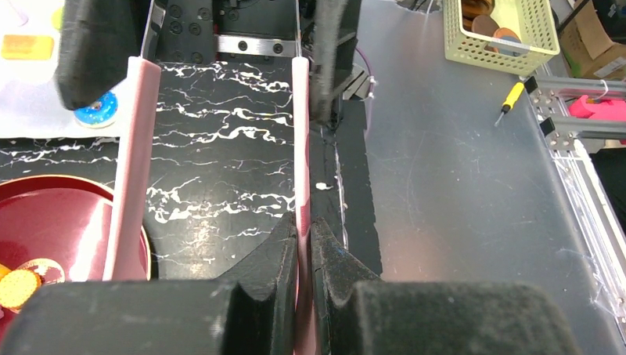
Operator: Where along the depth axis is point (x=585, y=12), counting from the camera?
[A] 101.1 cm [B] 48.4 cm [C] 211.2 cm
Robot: C
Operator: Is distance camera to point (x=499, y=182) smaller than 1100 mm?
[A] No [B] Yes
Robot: B
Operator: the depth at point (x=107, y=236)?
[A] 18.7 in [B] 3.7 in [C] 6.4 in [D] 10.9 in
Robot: A
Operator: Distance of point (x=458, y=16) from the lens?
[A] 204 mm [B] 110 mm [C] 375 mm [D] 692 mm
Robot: D
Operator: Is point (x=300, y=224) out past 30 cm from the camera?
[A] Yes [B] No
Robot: B
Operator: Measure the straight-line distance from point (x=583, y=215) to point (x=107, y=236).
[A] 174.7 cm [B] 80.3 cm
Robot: B
